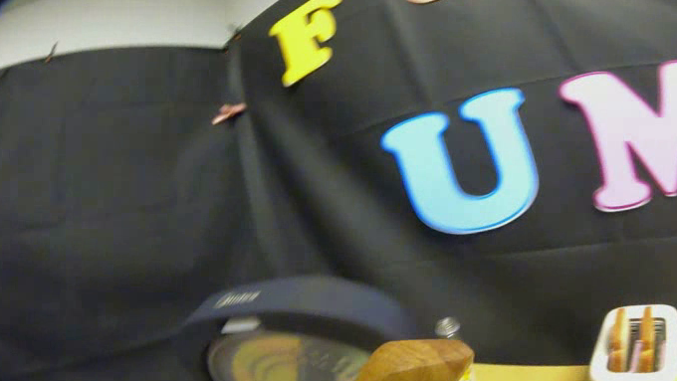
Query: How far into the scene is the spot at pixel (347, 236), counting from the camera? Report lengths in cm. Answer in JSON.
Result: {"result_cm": 88.8}
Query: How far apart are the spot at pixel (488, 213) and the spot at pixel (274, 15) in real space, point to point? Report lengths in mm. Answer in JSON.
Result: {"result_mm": 1065}
